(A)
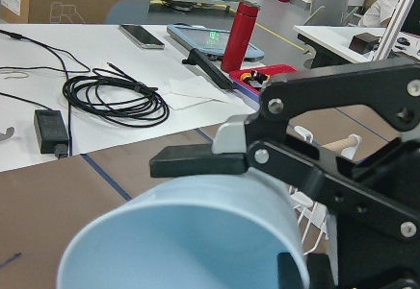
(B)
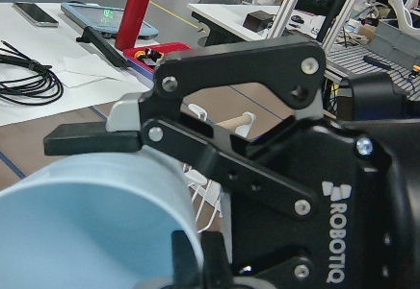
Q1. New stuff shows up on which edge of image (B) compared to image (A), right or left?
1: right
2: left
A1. 1

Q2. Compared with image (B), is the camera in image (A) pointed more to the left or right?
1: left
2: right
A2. 1

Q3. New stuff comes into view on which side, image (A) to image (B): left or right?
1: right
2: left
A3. 1

